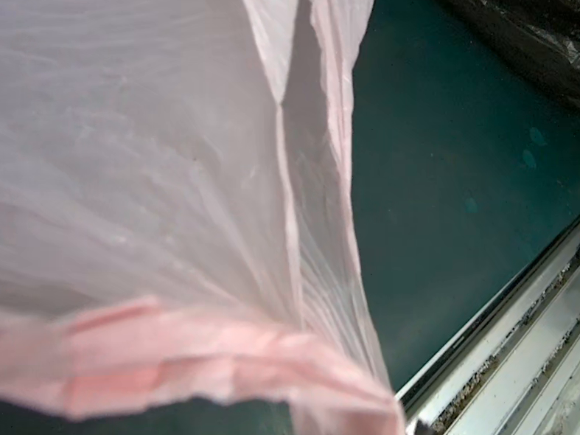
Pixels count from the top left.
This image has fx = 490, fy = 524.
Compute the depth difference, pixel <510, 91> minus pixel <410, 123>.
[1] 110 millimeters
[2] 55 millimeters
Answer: [2] 55 millimeters
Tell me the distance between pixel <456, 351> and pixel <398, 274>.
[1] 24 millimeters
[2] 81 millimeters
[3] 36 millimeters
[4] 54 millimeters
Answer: [4] 54 millimeters
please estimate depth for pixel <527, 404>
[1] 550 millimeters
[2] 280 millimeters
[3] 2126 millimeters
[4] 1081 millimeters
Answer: [2] 280 millimeters
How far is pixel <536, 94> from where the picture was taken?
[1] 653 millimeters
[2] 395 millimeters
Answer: [2] 395 millimeters
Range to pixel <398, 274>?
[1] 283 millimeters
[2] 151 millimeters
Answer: [1] 283 millimeters
